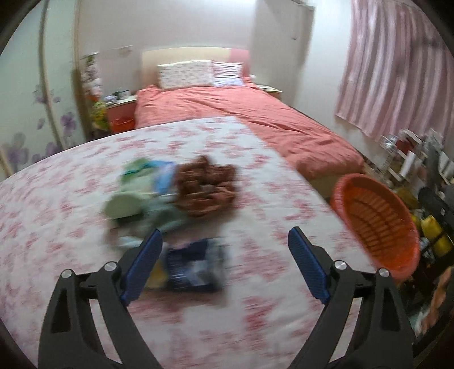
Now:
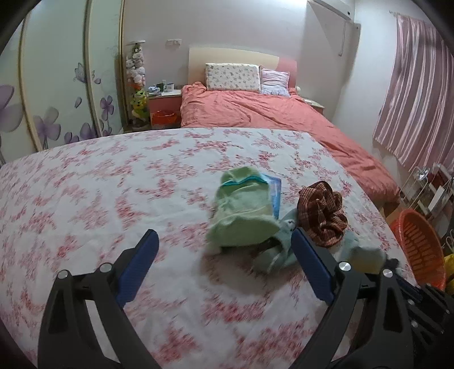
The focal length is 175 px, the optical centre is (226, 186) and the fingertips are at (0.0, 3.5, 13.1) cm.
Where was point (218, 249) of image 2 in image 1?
[116, 223]
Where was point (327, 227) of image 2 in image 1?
[204, 196]
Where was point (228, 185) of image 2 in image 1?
[129, 174]
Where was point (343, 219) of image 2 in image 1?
[233, 189]
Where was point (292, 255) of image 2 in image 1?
[170, 222]
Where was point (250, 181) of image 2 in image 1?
[145, 167]
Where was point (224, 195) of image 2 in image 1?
[125, 182]
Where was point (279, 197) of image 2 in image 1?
[170, 177]
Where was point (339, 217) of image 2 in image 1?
[226, 187]
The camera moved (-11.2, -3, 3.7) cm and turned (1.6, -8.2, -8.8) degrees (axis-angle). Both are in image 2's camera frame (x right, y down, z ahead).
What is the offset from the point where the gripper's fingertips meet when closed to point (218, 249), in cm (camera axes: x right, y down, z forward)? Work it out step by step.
Match in image 1: (116, 223)
Lens distortion: too large to triangulate
Depth by eye ≈ 16.5 cm
Right of the camera ≈ -0.8 cm
Down from the camera ≈ 6.3 cm
Offset = (right, down, depth) - fingertips = (-0.8, 6.3, 16.5) - (0.0, 3.5, 13.1) = (-0.8, 2.8, 3.4) cm
Would closing now pinch that exact spot? no
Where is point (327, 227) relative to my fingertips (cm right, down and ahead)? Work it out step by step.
Match in image 1: (204, 196)
Lens distortion: too large to triangulate
Depth by eye ≈ 17.3 cm
Right of the camera ≈ 11.5 cm
Down from the camera ≈ 4.7 cm
Offset = (right, down, depth) - fingertips = (11.5, 4.7, 17.3) - (0.0, 3.5, 13.1) = (11.5, 1.2, 4.2) cm
Would closing now pinch that exact spot? no
